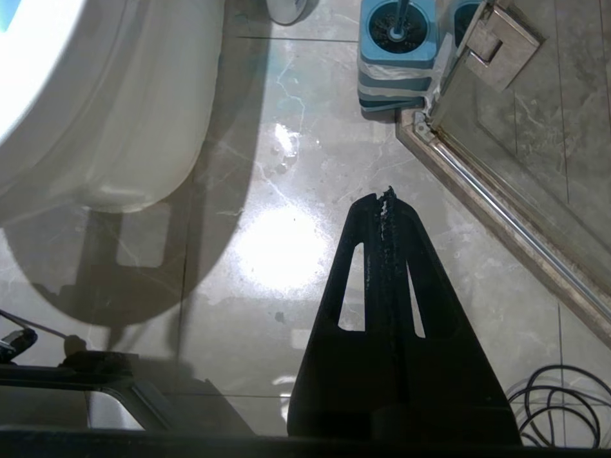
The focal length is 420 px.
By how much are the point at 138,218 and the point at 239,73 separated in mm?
291

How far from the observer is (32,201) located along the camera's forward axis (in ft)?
1.090

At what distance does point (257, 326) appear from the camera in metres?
0.629

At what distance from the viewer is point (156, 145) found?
550mm

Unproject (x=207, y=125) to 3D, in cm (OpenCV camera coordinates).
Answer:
(-15.9, -17.0, 70.4)

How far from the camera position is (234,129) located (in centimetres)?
69.6

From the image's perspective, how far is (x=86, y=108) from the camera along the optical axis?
1.011 feet

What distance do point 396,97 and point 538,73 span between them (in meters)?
0.257

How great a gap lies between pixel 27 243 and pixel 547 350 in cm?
80.9

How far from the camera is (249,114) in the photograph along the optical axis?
0.700 metres

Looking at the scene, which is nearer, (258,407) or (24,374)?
(24,374)

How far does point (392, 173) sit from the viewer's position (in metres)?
0.661

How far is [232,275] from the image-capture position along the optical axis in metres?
0.647

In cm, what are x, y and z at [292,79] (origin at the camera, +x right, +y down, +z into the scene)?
(-2.0, -25.2, 70.8)

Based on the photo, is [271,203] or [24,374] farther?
[271,203]

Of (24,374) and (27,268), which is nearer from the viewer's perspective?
(24,374)

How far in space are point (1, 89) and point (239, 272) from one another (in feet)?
1.369

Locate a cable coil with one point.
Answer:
(570, 408)
